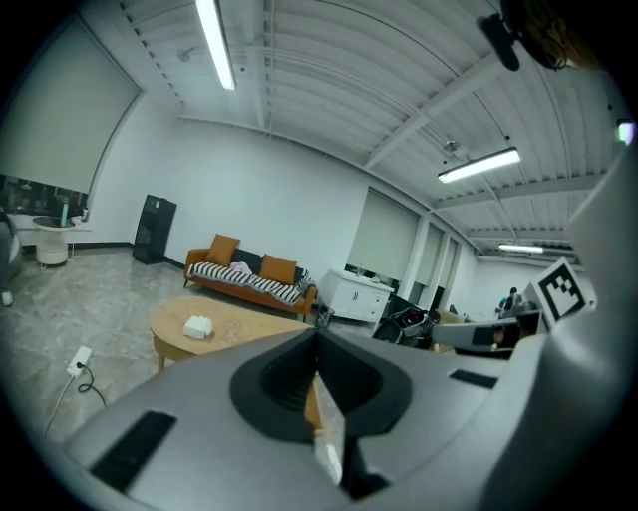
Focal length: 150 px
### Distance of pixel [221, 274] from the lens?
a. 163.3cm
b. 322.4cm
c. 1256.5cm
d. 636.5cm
a

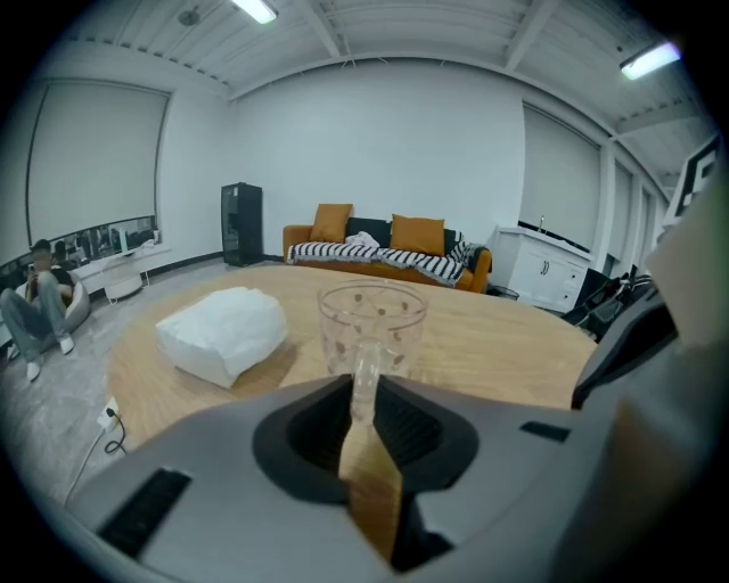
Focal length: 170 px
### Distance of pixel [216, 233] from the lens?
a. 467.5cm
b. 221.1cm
b

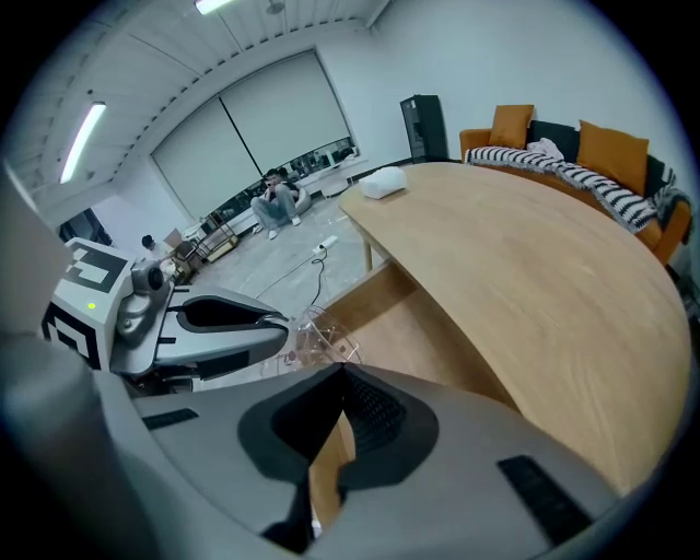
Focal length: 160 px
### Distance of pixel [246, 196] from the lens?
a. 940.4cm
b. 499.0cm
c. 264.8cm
c

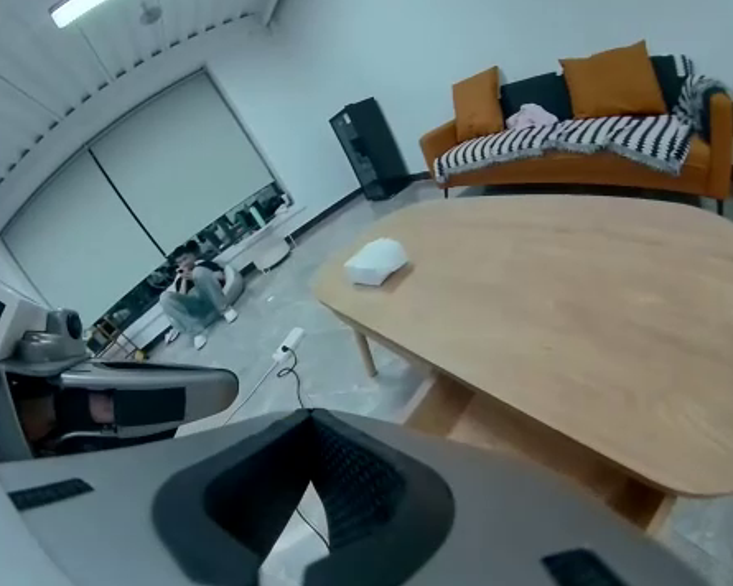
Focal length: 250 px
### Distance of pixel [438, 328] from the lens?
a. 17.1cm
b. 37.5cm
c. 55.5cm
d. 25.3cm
b

